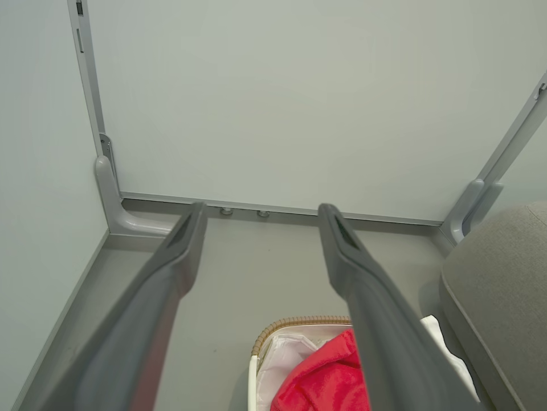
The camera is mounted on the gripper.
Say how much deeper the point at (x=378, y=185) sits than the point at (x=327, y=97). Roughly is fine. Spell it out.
Seven inches.
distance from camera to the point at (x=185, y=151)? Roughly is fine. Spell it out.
Twenty-six inches.
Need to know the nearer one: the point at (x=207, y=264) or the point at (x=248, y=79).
The point at (x=248, y=79).
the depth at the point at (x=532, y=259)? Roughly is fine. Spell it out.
Eighteen inches.
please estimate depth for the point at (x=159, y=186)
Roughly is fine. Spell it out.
Twenty-eight inches.
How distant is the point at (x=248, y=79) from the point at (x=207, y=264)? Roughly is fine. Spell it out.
Seventeen inches.
